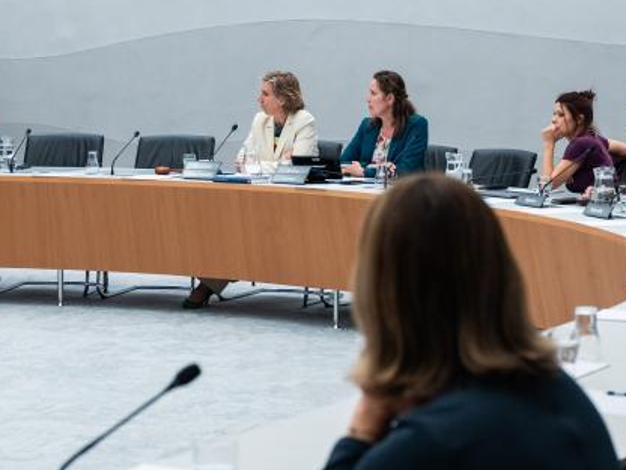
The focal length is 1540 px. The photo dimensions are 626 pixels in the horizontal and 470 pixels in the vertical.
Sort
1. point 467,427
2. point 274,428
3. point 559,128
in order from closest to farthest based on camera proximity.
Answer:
point 467,427 < point 274,428 < point 559,128

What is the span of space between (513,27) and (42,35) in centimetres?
341

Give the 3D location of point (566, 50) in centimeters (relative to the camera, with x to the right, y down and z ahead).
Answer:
(153, -111, 918)

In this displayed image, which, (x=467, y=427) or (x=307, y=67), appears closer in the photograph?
(x=467, y=427)

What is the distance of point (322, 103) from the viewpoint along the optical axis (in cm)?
995

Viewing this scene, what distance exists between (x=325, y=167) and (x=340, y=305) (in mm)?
814

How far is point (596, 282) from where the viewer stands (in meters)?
5.86

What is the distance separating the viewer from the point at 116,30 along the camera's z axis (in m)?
10.5

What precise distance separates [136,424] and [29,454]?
1.70ft

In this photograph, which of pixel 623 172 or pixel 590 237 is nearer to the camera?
pixel 590 237

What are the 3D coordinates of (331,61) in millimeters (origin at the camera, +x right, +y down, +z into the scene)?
(121, -1118, 9862)

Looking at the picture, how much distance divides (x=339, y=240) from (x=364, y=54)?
107 inches

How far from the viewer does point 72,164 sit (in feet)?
29.3

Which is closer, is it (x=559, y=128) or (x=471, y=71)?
(x=559, y=128)

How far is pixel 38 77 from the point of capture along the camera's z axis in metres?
10.8

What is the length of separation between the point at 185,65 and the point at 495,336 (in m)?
8.67

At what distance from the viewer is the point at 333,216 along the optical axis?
7324 millimetres

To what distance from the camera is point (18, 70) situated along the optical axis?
10839 mm

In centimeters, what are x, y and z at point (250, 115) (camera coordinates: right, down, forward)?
(-41, -80, 1024)

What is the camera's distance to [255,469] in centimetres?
252

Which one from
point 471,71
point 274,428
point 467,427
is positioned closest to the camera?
point 467,427

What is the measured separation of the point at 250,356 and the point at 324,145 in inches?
81.0

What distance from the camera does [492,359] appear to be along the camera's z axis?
5.86ft
